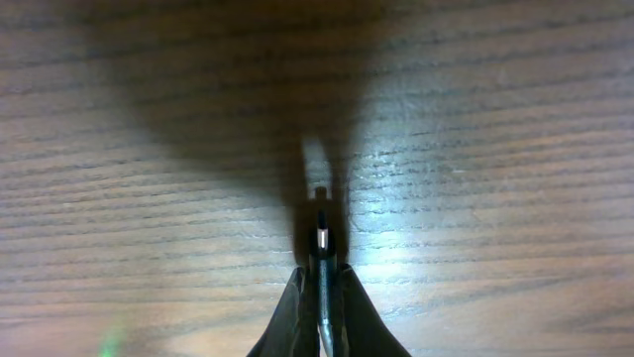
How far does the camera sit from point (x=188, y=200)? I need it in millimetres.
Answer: Approximately 75 millimetres
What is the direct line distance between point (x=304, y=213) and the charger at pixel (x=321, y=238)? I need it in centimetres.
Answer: Approximately 0.9 centimetres
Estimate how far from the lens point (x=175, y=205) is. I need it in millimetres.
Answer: Approximately 77 millimetres
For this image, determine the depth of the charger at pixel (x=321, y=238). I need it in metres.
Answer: Approximately 0.084 metres
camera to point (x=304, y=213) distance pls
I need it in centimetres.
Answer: Approximately 8.0 centimetres
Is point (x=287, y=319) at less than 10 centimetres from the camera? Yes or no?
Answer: Yes
